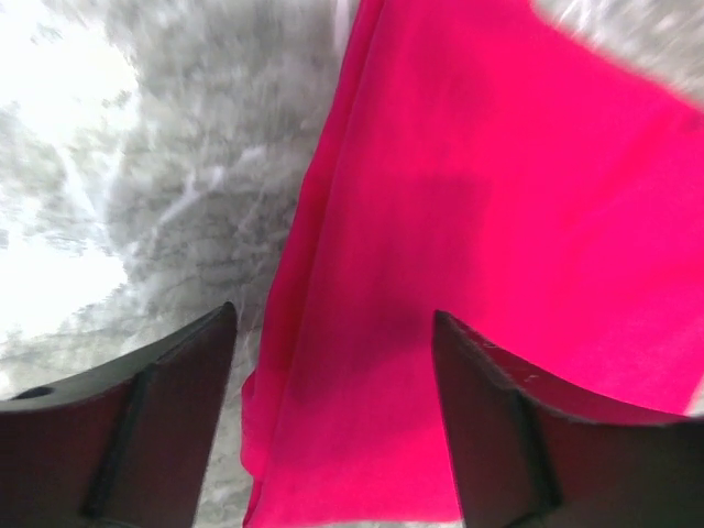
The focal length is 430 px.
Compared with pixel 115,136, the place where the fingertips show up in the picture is lower.
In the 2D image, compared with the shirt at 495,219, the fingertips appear lower.
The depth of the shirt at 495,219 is 16.3 cm.
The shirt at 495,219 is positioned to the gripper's right.
